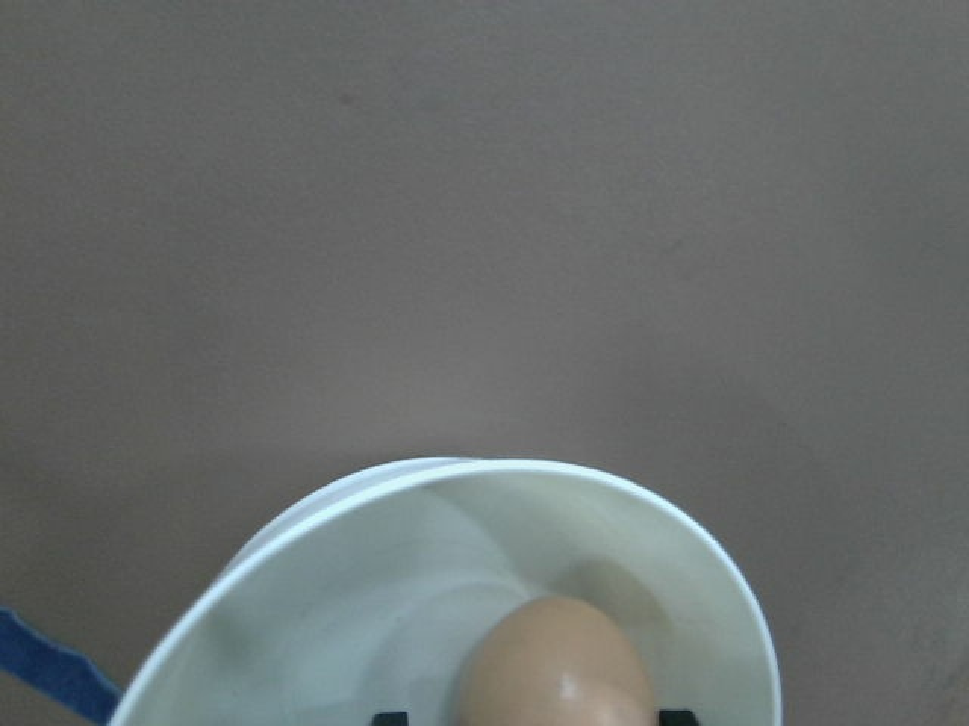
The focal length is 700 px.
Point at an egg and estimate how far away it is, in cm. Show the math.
Location: (557, 666)
Endpoints: (467, 660), (639, 660)
Size in the image = 639 - 467 = 172 px
Physical size ≈ 3.9 cm
Distance from the camera = focal length * physical size / size in the image = 700 * 3.9 / 172 = 15.9 cm
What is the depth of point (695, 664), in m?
0.175
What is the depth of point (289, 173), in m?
0.140
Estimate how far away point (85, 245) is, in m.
0.131
